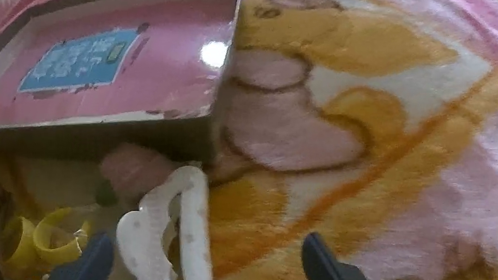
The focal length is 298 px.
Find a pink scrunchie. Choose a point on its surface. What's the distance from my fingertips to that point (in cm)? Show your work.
Where the fingertips would meet: at (209, 242), depth ~ 12.9 cm
Pink scrunchie: at (132, 166), depth ~ 14.4 cm
Ahead = object depth - fingertip depth = 14.4 - 12.9 = 1.5 cm
Right of the fingertips ~ -3.8 cm
Down from the fingertips ~ -3.3 cm
Total distance = sqrt(ahead**2 + right**2 + down**2) = sqrt(1.5**2 + (-3.8)**2 + (-3.3)**2) = 5.3 cm
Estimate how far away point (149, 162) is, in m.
0.145
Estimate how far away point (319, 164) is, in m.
0.165
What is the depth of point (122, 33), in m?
0.274
